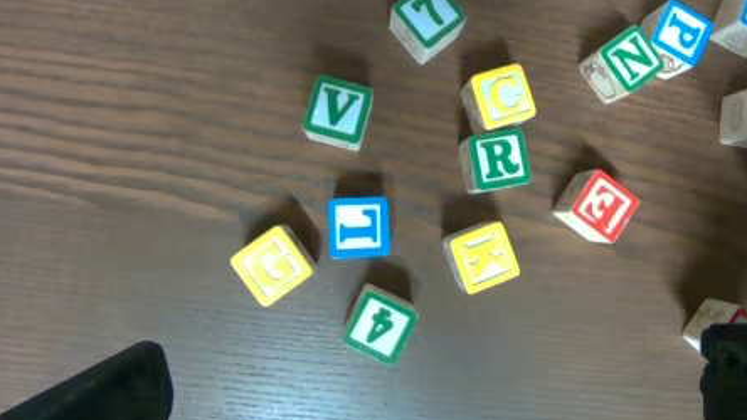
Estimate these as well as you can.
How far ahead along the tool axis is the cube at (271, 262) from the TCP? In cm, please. 15.5 cm.
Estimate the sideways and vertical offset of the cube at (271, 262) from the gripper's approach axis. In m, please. Left 0.079 m; down 0.083 m.
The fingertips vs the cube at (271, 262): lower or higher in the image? Lower.
